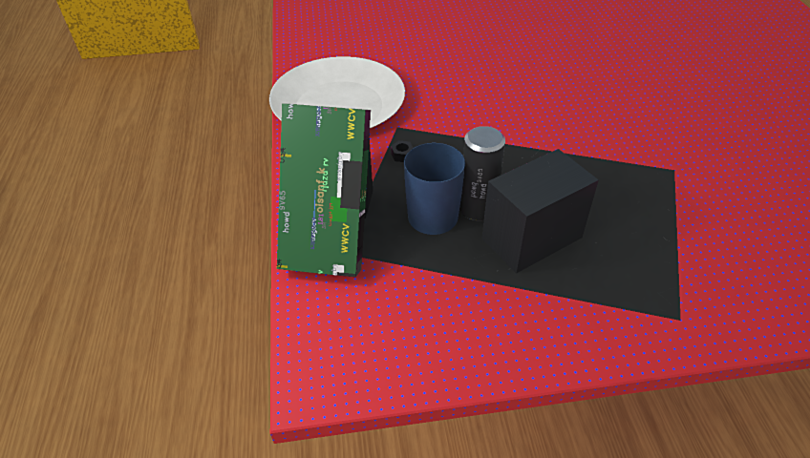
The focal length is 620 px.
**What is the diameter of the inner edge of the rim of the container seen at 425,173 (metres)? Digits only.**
0.08

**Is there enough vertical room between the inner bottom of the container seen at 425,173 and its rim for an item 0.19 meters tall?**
no

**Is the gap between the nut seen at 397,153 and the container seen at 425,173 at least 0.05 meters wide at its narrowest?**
yes

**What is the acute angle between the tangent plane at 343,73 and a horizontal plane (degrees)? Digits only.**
34

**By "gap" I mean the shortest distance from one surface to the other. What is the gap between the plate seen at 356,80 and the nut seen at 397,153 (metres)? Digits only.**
0.04

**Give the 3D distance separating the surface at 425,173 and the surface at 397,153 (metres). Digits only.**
0.10

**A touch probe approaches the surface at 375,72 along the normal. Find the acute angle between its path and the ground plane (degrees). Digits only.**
55

